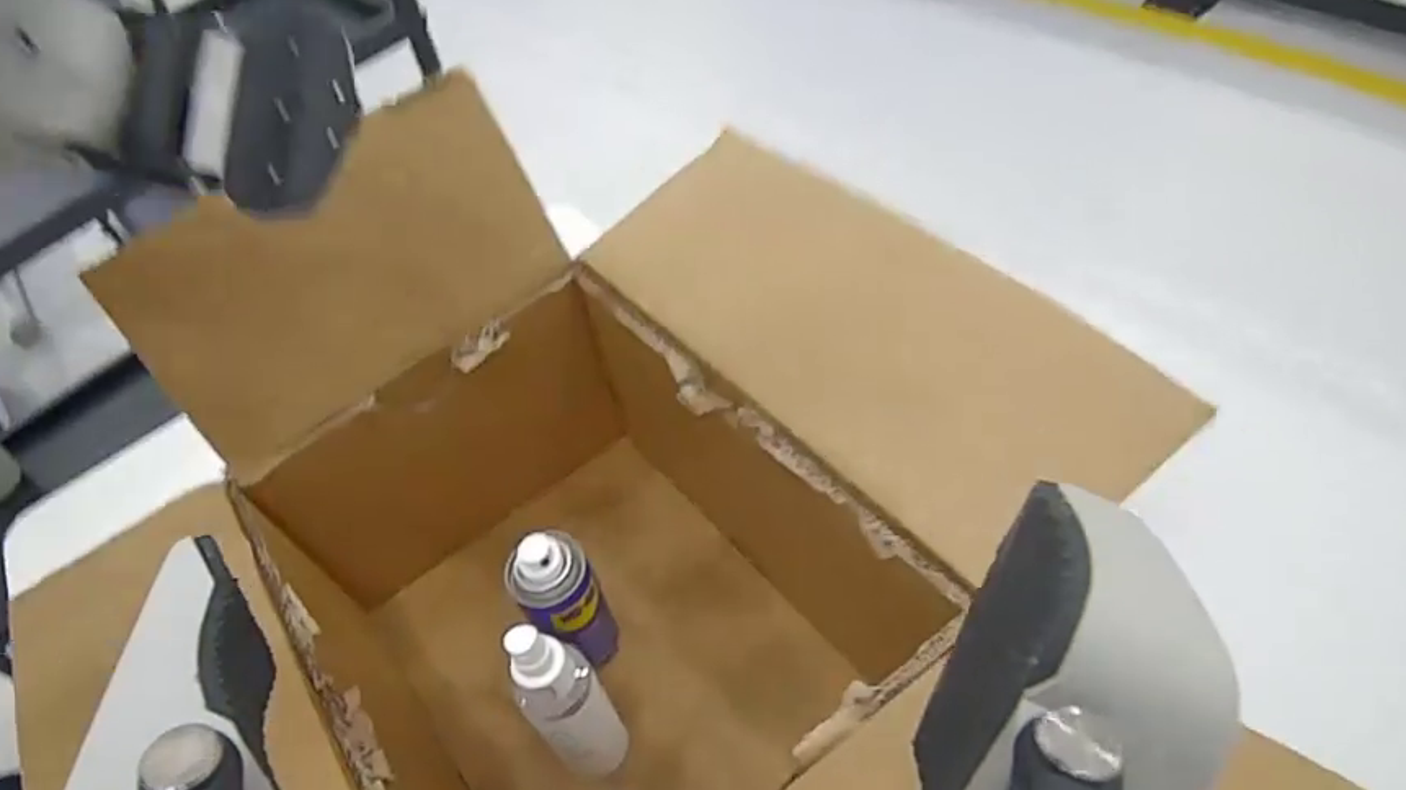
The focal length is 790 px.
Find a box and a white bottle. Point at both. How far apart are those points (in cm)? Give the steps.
Box: pixel (787, 418), depth ≈ 35.0 cm
White bottle: pixel (562, 699), depth ≈ 36.1 cm
Gap in the image plane ≈ 16.2 cm
Depth gap = 36.1 - 35.0 = 1.1 cm
Total distance = √(gap in the image plane² + depth gap²) = √(16.2² + 1.1²) = 16.2 cm
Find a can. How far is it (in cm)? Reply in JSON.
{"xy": [547, 573], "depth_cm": 40.0}
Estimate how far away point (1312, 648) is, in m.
0.922
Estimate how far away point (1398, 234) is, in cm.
126.6
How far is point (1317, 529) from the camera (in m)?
1.006
